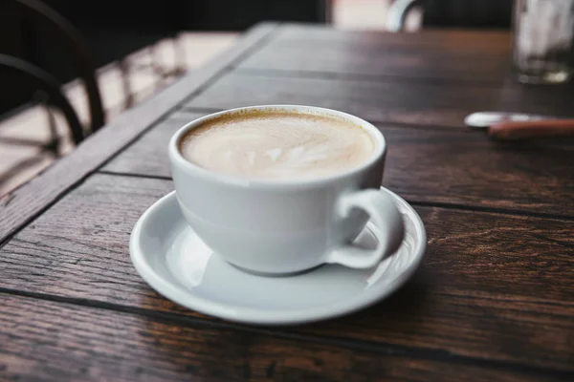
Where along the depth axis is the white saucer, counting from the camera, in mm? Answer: Roughly 467 millimetres
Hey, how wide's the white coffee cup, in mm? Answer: Roughly 114 millimetres
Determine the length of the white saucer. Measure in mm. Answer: Roughly 145 millimetres
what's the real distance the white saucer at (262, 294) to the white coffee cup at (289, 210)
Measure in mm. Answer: Roughly 51 millimetres
